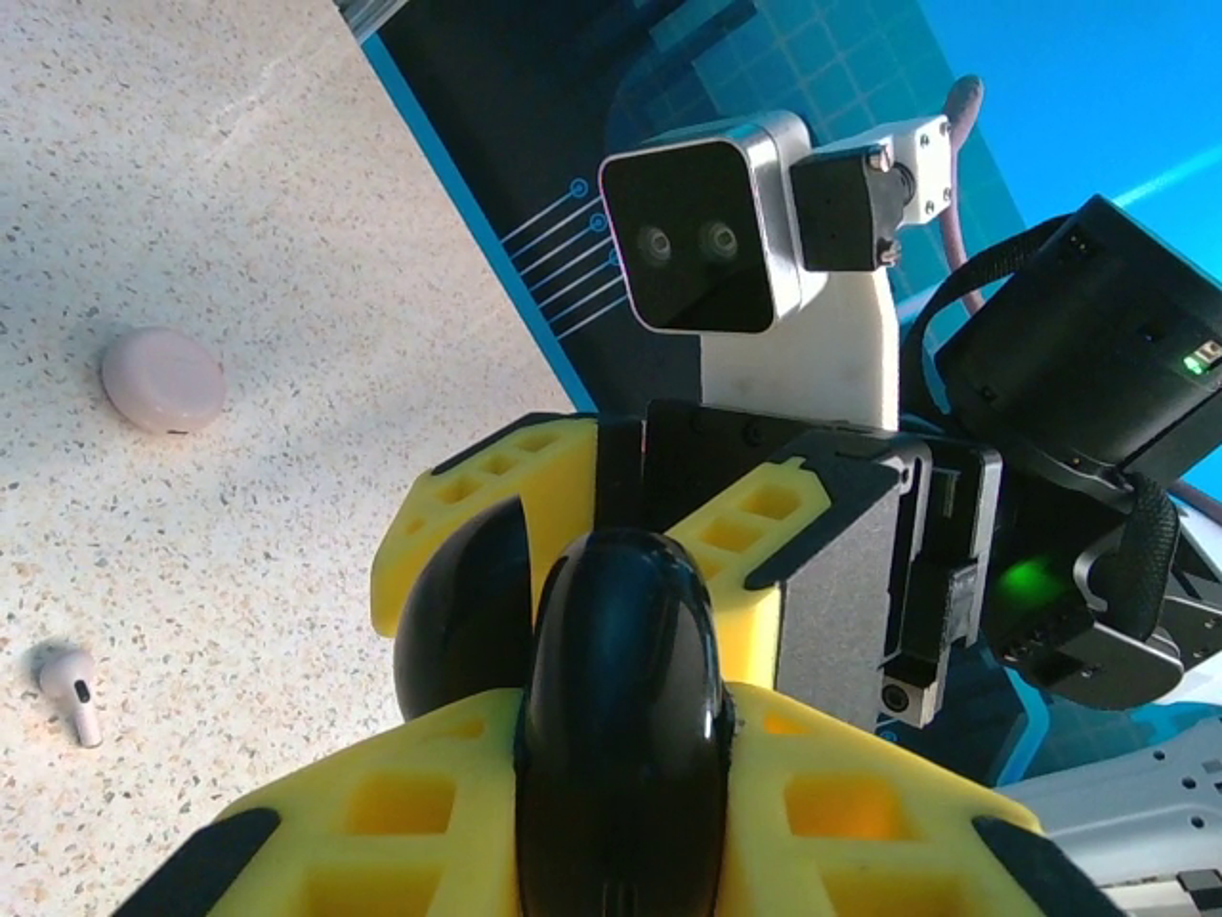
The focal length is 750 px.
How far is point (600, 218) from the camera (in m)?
0.708
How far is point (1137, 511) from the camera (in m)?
0.205
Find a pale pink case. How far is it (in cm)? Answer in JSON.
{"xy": [165, 377], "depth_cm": 31.1}
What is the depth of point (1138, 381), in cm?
17.8
